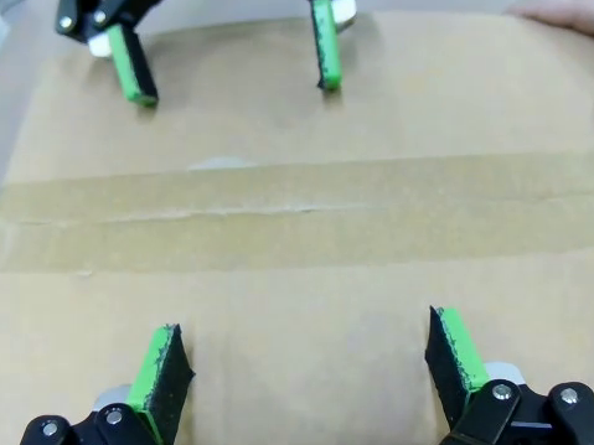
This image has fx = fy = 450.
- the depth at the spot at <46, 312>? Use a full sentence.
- The spot at <46, 312> is at a depth of 153 mm.
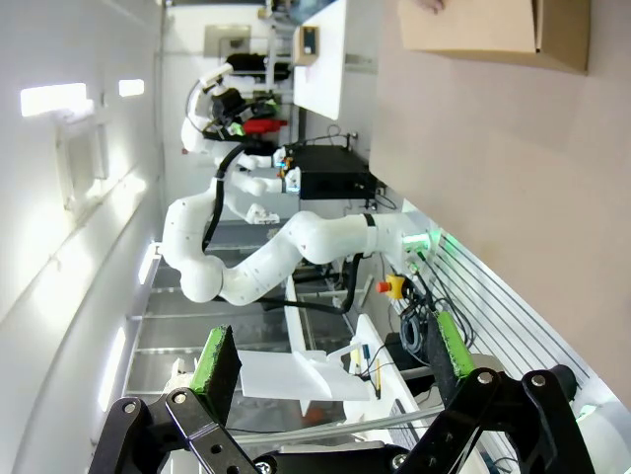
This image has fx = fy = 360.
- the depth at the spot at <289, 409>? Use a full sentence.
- The spot at <289, 409> is at a depth of 2629 mm.
